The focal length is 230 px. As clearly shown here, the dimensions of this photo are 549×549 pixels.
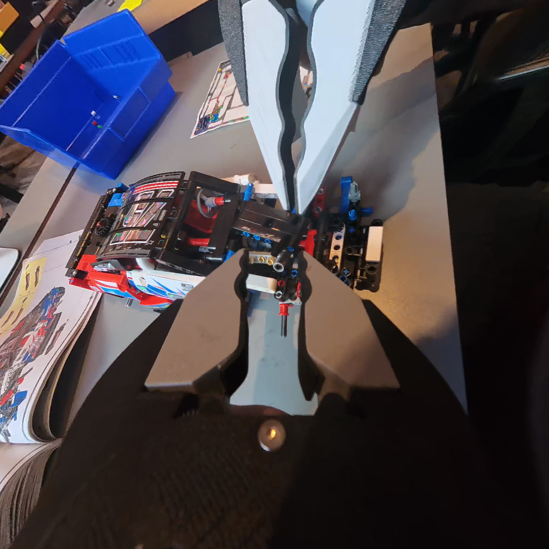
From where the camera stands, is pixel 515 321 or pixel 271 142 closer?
pixel 271 142

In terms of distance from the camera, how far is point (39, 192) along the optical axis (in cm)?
47.4

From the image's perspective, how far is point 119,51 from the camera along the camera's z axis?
1.242 feet

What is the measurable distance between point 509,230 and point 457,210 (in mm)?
45

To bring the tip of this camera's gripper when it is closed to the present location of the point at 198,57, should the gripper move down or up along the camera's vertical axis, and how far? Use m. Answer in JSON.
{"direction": "up", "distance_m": 0.374}

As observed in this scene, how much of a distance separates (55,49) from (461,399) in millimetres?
788

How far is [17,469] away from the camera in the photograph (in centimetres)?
18.6

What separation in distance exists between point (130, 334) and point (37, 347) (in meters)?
0.111

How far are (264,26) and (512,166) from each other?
31.89 inches

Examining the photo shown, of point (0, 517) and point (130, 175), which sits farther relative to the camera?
point (130, 175)

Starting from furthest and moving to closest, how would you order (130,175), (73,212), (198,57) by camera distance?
1. (198,57)
2. (73,212)
3. (130,175)

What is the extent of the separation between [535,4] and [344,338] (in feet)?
0.917

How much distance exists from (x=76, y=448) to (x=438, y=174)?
236mm

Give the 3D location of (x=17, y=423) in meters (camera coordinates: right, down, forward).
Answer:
(-0.223, 0.129, 0.200)

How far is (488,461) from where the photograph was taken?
0.144 metres

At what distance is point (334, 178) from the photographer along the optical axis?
0.208 m

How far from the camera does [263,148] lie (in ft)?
0.455

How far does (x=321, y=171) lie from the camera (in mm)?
131

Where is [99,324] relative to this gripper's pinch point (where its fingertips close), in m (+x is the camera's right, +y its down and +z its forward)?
(-0.195, 0.071, 0.104)

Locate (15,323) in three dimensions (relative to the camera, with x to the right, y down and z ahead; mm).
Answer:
(-341, 65, 303)

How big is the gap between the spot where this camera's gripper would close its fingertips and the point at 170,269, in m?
0.089

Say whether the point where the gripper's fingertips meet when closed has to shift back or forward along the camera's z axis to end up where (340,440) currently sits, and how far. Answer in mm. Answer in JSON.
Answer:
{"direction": "back", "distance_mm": 103}

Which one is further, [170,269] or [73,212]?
[73,212]

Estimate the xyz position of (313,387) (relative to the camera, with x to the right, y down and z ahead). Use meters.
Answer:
(0.013, 0.036, 0.073)

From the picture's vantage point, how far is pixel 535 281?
19.3 cm

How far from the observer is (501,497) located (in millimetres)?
135

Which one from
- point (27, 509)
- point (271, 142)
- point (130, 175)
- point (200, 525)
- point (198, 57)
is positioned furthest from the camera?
point (198, 57)
